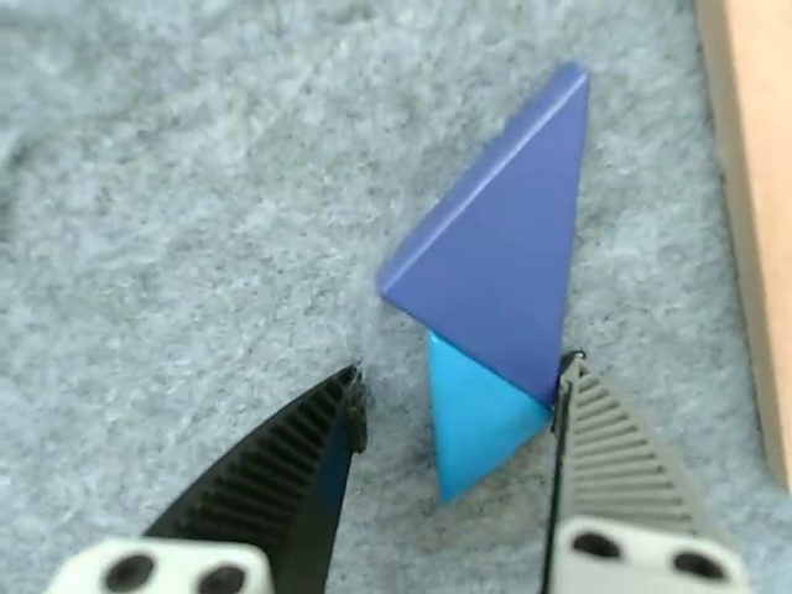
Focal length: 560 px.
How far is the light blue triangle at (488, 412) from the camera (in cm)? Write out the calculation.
Physical span ≈ 2.3 cm
Edges: (432, 417), (546, 407)
Span in pixels = √((546 - 432)² + (417 - 407)²) = 114 px
Depth = focal length · physical span / span in pixels = 560 · 2.3 / 114 = 11.3 cm
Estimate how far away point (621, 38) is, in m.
0.09
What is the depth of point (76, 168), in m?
0.09
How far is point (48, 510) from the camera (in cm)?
13.2
